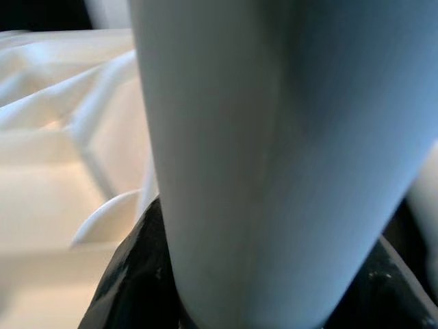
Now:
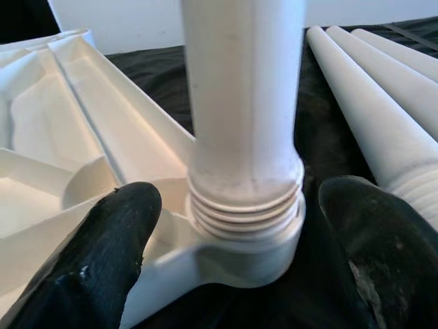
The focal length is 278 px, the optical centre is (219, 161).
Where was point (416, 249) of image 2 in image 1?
on the gripper
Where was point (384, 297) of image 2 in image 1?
on the gripper
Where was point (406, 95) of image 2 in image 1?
out of view
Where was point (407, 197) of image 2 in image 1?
out of view
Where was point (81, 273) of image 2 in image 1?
on the gripper
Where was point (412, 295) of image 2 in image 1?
on the gripper
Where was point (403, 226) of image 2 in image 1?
on the gripper
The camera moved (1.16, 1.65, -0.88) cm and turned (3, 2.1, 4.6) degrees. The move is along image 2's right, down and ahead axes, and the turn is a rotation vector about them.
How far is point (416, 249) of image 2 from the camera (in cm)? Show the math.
Same point in image 1: it moves with the camera, so can't triangulate
Estimated depth ≈ 6.1 cm
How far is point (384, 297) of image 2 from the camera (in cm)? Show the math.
Same point in image 1: it moves with the camera, so can't triangulate
Estimated depth ≈ 6.6 cm
